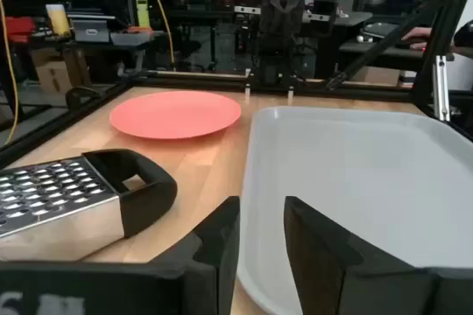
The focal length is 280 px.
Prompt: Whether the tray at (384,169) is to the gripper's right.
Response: Yep.

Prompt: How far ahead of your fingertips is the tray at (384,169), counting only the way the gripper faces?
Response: Roughly 11.9 in ahead of the tips.

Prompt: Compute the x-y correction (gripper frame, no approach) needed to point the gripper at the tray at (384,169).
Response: Shift 8.4 in right and 4.1 in down.

